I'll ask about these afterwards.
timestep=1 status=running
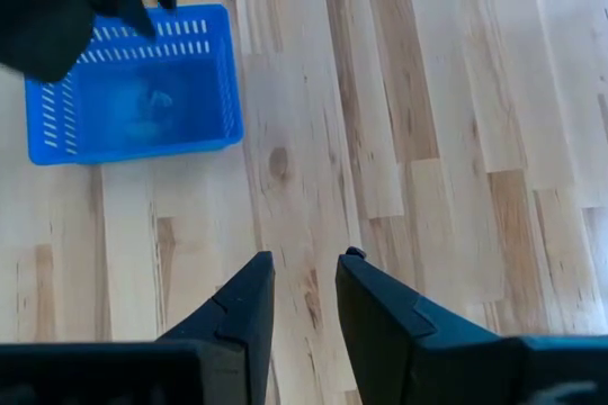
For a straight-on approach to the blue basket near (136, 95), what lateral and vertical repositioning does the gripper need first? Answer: 0.13 metres left, 0.03 metres up
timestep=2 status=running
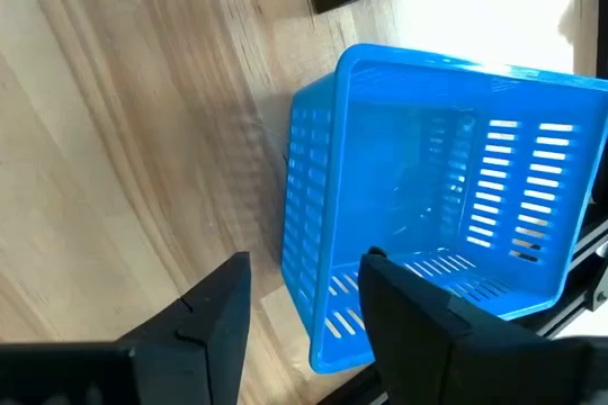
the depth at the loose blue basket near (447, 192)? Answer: 0.22 metres
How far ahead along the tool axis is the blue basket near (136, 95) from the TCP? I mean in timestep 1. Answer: 0.24 metres
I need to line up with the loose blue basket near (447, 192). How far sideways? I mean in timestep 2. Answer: 0.09 metres right
